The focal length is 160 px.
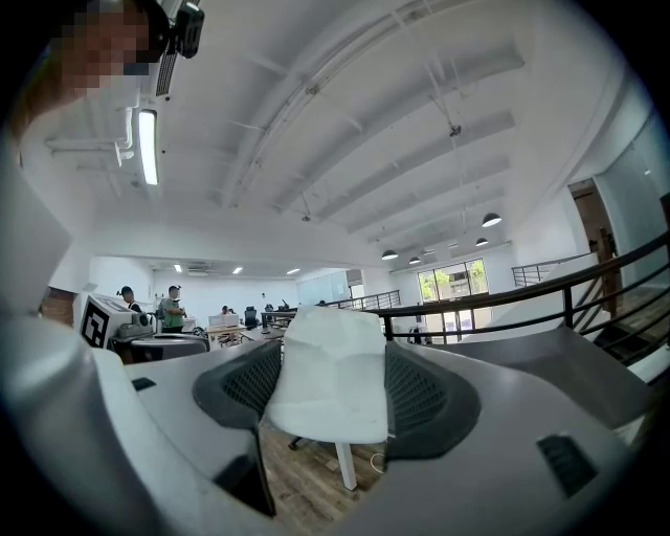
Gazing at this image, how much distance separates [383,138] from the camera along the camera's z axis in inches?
98.17

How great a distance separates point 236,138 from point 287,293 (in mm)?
6913

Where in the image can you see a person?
[173, 307]

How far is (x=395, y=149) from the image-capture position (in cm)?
275.4

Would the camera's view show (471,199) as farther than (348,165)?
Yes

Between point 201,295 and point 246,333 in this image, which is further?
point 201,295

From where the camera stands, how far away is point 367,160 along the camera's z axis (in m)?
3.074

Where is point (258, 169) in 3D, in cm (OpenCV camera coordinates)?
(-138.1, -176.5, 241.6)

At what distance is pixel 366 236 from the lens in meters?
6.865

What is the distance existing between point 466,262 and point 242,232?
866.6 cm

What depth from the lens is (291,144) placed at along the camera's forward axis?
7.755 feet

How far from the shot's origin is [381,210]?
527.4cm

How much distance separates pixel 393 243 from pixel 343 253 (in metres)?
3.004

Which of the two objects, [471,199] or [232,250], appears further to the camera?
[471,199]

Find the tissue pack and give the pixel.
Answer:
(333, 372)

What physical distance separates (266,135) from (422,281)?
8159 millimetres

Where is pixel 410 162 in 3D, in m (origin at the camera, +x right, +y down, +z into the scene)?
(1.756, -2.427, 3.083)

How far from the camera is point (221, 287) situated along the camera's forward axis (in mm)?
6768

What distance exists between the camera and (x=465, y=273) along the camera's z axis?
6.037 m
